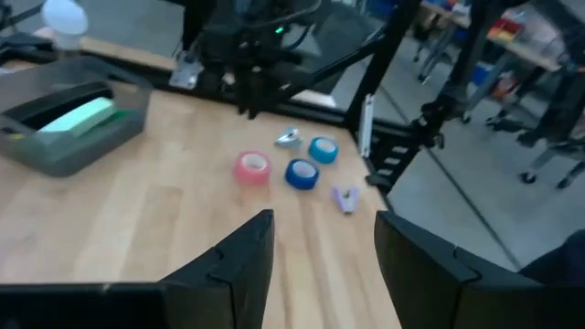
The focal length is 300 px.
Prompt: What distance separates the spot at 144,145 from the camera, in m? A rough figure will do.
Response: 0.49 meters

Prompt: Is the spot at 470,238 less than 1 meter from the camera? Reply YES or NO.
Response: NO

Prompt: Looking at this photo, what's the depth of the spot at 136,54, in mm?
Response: 707 millimeters

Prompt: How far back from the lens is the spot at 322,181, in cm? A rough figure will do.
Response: 58 centimeters

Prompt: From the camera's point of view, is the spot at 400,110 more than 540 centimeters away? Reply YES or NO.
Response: NO

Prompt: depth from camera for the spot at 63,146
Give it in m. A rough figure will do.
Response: 0.38 meters

